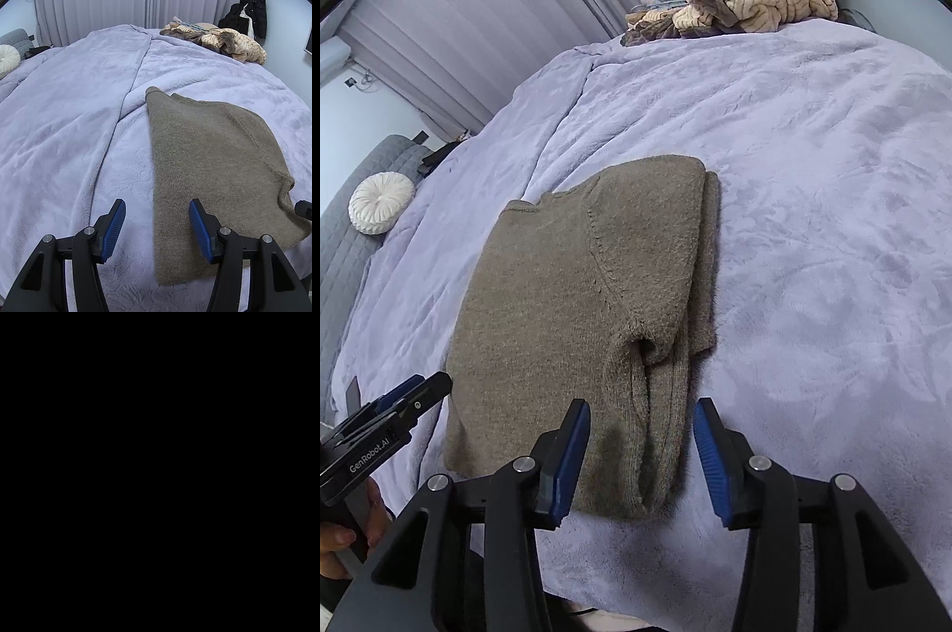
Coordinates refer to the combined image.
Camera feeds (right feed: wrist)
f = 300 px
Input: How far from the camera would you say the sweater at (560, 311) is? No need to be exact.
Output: 19 centimetres
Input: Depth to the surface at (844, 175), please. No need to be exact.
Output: 16 centimetres
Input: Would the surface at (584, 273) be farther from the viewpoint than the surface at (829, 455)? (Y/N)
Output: Y
